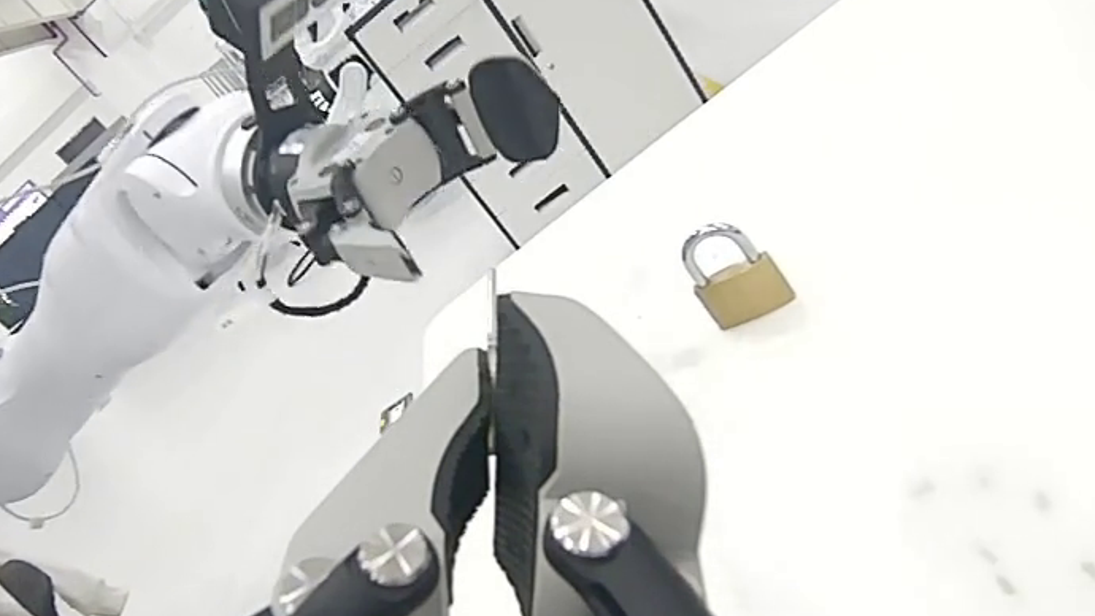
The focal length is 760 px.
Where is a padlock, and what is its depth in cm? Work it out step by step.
Pixel: (751, 286)
Edge pixels: (698, 298), (763, 253)
Size in pixels = √((763 - 698)² + (298 - 253)²) = 79 px
Actual size ≈ 4.1 cm
Distance from the camera = focal length · actual size / size in pixels = 760 · 4.1 / 79 = 39.4 cm
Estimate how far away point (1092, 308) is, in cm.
28.5
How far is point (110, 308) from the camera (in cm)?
49.1
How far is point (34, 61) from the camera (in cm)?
553.4
